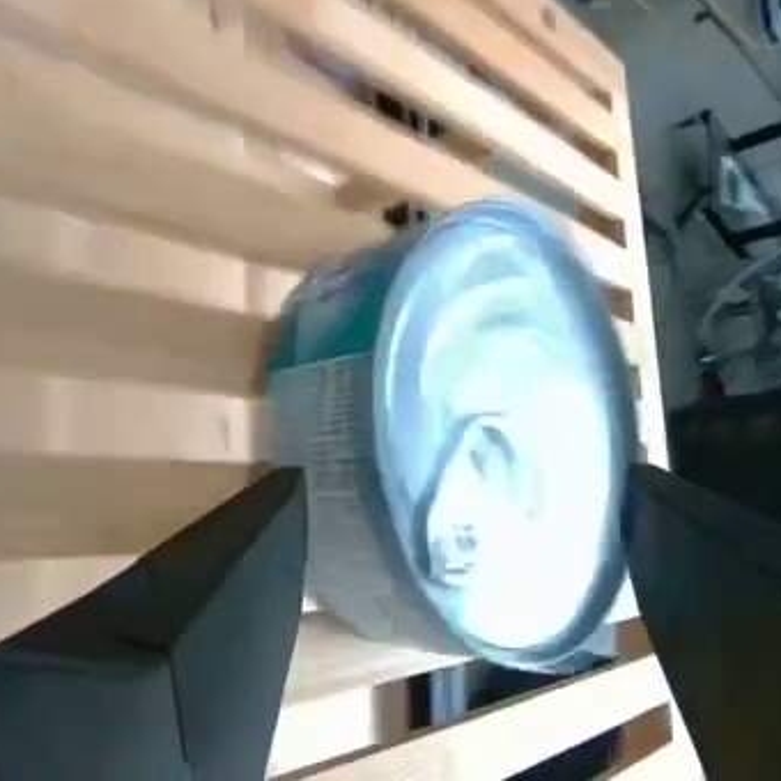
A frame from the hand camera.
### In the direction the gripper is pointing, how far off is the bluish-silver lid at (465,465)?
1.3 centimetres

